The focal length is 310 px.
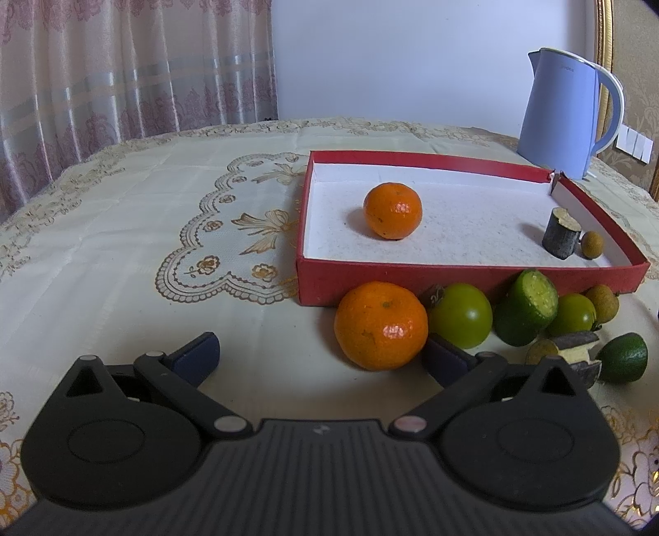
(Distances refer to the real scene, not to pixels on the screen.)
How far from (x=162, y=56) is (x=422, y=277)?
3.098 ft

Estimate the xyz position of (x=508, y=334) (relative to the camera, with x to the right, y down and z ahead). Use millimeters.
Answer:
(108, 42, 150)

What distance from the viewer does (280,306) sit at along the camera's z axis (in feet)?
0.588

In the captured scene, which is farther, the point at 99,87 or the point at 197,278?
the point at 99,87

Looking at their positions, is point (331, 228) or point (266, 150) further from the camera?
point (266, 150)

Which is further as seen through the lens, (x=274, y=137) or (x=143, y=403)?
(x=274, y=137)

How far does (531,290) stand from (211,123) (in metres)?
1.132

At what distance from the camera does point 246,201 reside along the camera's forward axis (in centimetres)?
28.7

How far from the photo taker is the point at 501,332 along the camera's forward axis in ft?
0.505

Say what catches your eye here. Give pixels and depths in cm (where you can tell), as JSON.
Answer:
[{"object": "red tray", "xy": [466, 277], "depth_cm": 15.7}, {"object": "small brown fruit", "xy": [591, 245]}, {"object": "embroidered cream tablecloth", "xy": [123, 247], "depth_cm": 23.0}, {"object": "blue kettle", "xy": [566, 113]}, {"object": "dark cut stub", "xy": [561, 233], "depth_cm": 20.6}]

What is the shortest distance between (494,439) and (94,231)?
0.342 m

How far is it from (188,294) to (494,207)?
0.292 meters

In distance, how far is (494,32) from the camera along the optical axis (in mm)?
717

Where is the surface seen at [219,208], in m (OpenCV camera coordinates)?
(-0.096, -0.050, 0.277)

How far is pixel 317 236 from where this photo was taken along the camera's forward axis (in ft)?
0.768

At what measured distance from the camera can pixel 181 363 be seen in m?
0.104

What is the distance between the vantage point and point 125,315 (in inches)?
6.65

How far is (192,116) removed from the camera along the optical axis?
0.847m
